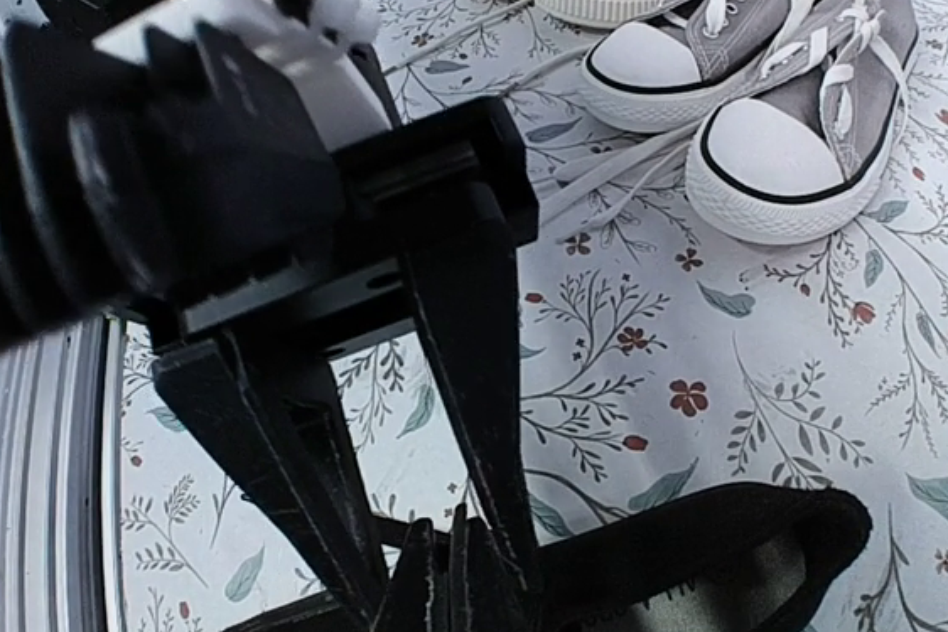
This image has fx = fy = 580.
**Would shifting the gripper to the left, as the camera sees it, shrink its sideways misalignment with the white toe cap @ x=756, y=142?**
no

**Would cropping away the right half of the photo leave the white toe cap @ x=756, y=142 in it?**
no

